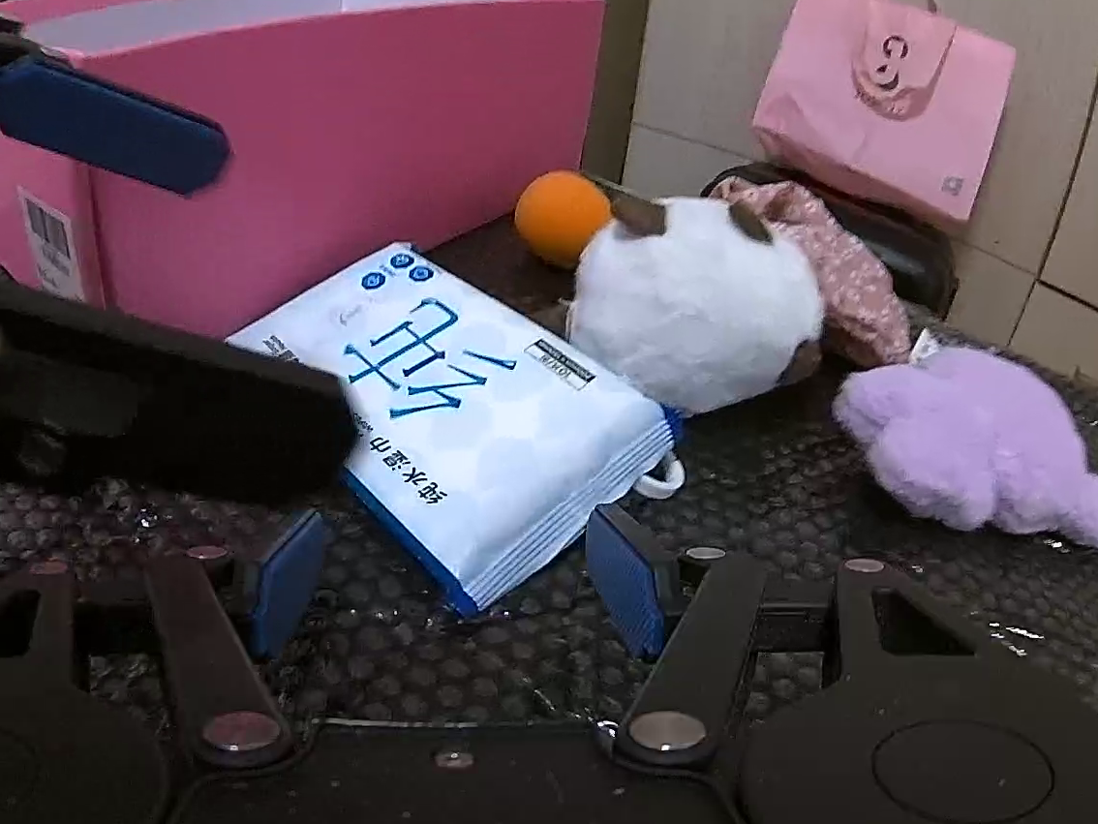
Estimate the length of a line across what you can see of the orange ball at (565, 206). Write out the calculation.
Physical size ~ 3.9 cm
Opposite edges: (533, 251), (586, 178)
Apparent size = sqrt((586 - 533)**2 + (251 - 178)**2) = 90 px
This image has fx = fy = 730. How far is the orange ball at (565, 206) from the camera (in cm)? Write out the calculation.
Distance = focal length * physical size / apparent size = 730 * 3.9 / 90 = 31.6 cm
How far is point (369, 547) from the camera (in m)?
0.180
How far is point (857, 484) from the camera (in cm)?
20.3
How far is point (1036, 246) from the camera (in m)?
0.772
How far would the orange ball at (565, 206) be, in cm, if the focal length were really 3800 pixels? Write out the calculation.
Distance = focal length * physical size / apparent size = 3800 * 3.9 / 90 = 164.7 cm
